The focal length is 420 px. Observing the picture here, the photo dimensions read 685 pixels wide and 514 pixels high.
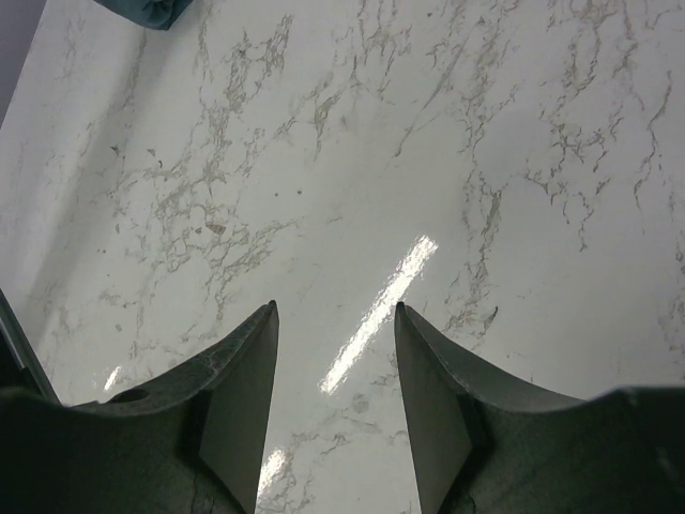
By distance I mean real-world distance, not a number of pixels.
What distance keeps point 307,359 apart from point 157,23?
1.173 ft

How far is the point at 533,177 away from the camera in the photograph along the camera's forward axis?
238 mm

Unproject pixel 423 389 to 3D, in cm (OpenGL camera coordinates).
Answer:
(2.0, -3.2, -10.2)

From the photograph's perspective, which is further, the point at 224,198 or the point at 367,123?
the point at 224,198

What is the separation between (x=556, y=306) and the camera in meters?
0.228

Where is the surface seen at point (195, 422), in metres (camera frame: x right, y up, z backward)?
(-0.023, -0.026, -0.066)

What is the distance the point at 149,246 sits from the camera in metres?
0.413

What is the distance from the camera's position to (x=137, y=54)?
1.467 ft

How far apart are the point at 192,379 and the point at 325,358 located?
0.731 feet

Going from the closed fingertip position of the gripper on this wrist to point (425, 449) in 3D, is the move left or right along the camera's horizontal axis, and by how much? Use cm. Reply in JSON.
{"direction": "right", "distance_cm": 2.3}

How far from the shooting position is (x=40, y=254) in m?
0.526

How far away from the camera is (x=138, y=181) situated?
43.0 centimetres

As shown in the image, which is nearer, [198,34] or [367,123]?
[367,123]

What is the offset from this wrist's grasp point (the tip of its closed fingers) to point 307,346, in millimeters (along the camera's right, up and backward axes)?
(-22, -45, -160)

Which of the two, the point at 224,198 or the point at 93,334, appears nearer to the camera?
the point at 224,198

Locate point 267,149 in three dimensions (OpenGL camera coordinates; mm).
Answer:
(-60, 89, -343)

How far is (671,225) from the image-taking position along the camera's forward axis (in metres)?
0.205

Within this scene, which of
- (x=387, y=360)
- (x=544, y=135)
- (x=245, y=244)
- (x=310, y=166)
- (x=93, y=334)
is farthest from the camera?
(x=93, y=334)

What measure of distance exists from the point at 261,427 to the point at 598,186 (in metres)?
0.210

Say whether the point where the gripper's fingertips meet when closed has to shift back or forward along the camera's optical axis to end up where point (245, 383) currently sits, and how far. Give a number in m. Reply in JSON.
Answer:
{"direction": "back", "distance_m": 0.050}

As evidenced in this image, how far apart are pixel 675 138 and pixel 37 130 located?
676 millimetres

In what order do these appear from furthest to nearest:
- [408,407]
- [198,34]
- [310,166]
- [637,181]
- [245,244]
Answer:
[198,34]
[245,244]
[310,166]
[637,181]
[408,407]

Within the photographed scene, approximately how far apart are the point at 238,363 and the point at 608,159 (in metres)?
0.222

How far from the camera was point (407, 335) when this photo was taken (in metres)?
0.127

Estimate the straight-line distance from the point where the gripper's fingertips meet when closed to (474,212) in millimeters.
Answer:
143

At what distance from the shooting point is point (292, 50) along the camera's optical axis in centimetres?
33.6

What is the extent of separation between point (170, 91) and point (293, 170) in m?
0.185
